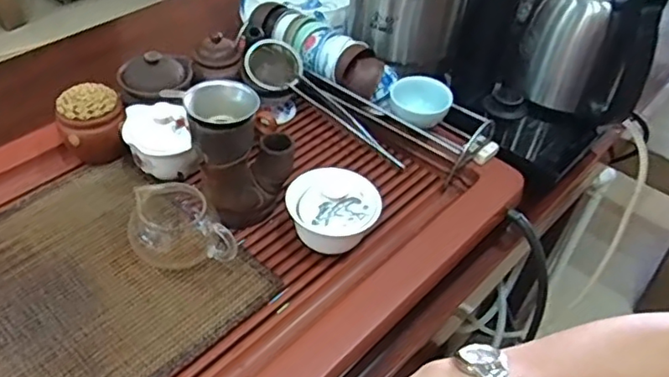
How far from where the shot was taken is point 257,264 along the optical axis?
0.582 meters

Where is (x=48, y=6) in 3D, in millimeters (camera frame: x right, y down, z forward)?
(-1268, -798, 2559)

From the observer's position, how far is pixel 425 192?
2.269ft

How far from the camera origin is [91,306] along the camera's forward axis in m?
0.524

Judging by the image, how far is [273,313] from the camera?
544mm

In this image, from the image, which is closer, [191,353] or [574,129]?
[191,353]

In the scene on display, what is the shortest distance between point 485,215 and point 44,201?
49.5 cm

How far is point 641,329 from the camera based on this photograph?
0.353m

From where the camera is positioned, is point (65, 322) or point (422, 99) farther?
point (422, 99)

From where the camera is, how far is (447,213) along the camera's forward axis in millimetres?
666

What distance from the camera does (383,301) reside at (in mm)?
590

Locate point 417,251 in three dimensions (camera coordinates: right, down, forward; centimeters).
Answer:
(8.9, 6.9, 63.2)

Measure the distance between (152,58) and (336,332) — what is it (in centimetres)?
37.8

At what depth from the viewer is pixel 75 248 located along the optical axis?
56.7 centimetres

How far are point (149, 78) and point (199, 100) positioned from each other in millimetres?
137

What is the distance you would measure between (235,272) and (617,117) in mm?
550

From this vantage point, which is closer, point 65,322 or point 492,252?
point 65,322

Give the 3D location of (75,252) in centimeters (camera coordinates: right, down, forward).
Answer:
(-26.0, 6.4, 56.4)

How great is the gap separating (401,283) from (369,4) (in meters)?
0.378

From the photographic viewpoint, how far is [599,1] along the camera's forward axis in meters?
0.735

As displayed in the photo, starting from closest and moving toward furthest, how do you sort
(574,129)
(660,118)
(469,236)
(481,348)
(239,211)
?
1. (481,348)
2. (239,211)
3. (469,236)
4. (574,129)
5. (660,118)

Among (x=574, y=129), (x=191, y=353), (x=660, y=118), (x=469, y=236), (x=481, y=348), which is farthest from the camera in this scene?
(x=660, y=118)

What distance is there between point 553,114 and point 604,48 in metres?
0.105
